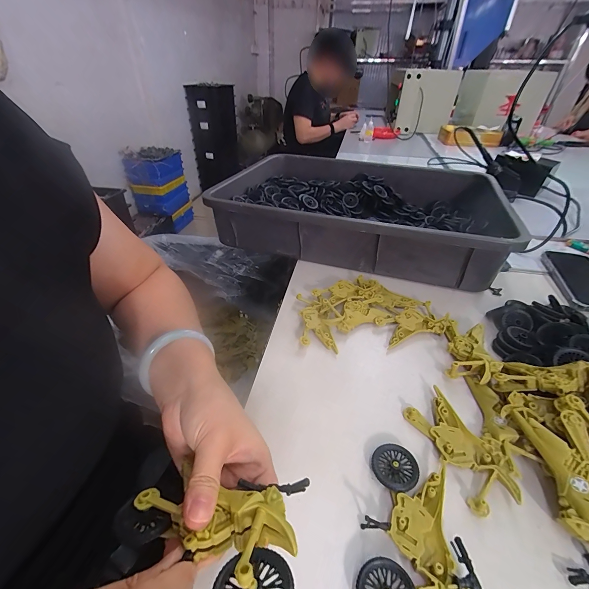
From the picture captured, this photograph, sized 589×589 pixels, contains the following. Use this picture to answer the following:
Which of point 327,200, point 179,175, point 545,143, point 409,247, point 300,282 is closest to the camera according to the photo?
point 409,247

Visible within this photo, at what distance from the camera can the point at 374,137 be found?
1.489 metres

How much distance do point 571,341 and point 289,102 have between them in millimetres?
1803

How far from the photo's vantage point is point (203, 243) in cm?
76.3

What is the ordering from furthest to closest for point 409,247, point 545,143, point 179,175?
point 179,175
point 545,143
point 409,247

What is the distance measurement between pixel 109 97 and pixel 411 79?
1.759m

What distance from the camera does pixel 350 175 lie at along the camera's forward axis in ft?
2.329

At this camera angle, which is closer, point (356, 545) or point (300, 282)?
point (356, 545)

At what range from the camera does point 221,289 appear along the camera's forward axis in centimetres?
77.2

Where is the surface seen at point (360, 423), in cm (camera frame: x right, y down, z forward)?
(6.6, 12.8, 28.9)

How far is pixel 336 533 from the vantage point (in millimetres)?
220

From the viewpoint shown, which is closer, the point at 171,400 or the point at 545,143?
the point at 171,400

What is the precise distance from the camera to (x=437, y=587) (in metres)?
0.188

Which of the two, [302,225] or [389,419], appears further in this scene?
[302,225]

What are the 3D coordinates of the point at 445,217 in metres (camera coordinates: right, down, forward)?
(0.297, -0.151, 0.572)

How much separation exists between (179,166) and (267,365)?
224.5 centimetres

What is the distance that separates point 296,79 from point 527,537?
188.2 centimetres

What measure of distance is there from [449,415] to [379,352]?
0.100 meters

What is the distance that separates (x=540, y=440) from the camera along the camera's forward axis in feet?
0.804

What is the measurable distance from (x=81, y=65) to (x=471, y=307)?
236.5cm

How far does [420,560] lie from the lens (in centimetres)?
20.1

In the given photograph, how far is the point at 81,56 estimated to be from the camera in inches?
65.13

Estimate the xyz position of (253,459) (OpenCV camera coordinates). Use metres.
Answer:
(-0.029, 0.118, 0.207)
